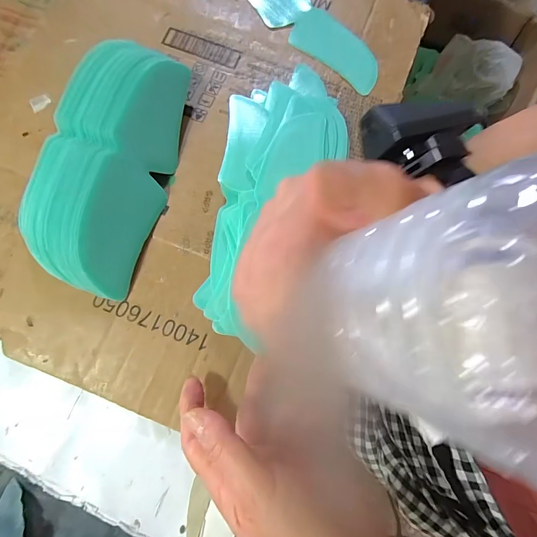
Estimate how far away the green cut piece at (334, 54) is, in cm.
36.8
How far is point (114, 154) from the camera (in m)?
0.270
